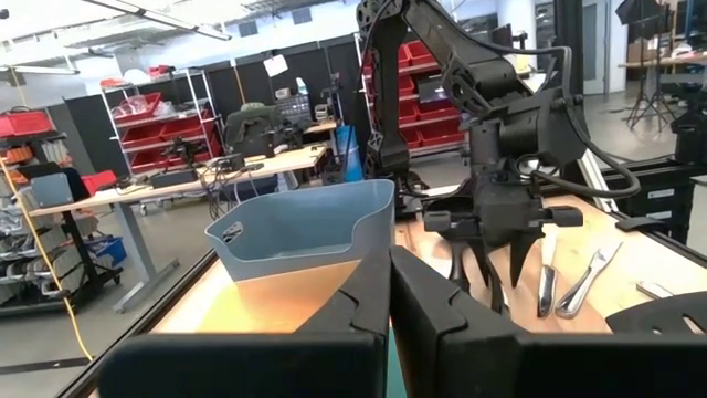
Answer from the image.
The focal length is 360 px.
Query: From where this photo was taken, how far away is the spot at column 605, row 67? Use a full sentence.
Result: In camera coordinates, the spot at column 605, row 67 has a depth of 432 centimetres.
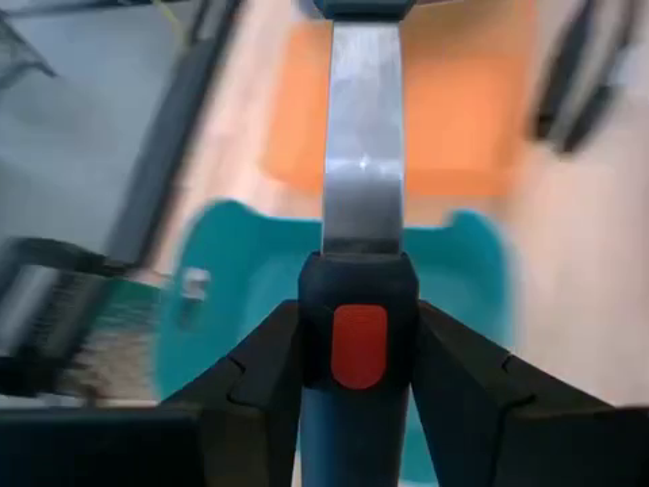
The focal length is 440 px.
Query: From where this photo was taken, how far away is the spot at column 633, row 194? Use a full sentence.
Result: In camera coordinates, the spot at column 633, row 194 has a depth of 39 centimetres.
